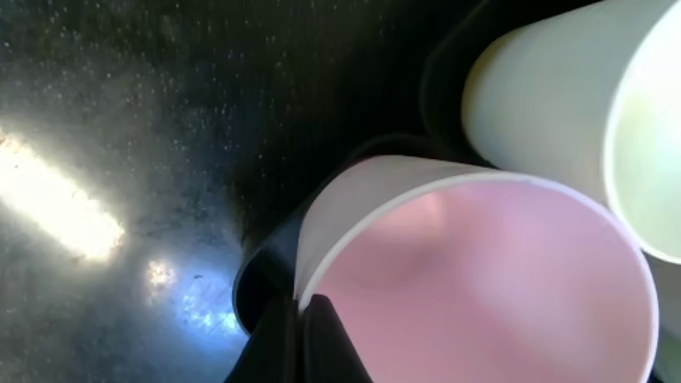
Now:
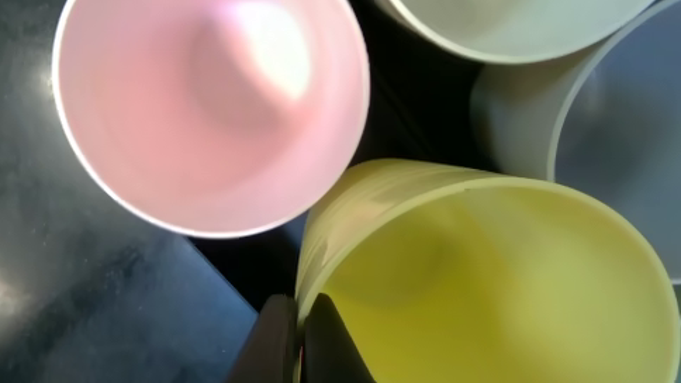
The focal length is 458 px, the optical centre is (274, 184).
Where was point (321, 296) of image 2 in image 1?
on the gripper
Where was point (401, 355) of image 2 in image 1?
out of view
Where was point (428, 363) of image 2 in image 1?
out of view
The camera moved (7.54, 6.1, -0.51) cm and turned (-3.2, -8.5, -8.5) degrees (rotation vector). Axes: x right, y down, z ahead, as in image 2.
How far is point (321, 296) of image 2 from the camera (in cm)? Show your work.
Same point in image 1: it moves with the camera, so can't triangulate
Depth by eye ≈ 9.4 cm
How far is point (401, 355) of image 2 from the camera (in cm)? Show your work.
Same point in image 1: out of view, so can't triangulate
Depth by eye ≈ 14.6 cm
